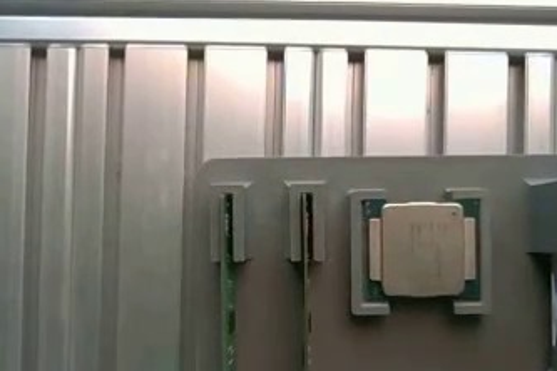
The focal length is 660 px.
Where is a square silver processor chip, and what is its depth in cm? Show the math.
Position in the image: (422, 236)
Endpoints: (423, 203), (423, 296)
Apparent span = 296 - 203 = 93 px
Real span: about 4.3 cm
Depth = focal length * real span / apparent span = 660 * 4.3 / 93 = 30.5 cm
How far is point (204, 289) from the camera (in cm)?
32.4
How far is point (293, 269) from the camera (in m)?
0.317
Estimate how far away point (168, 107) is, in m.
0.329
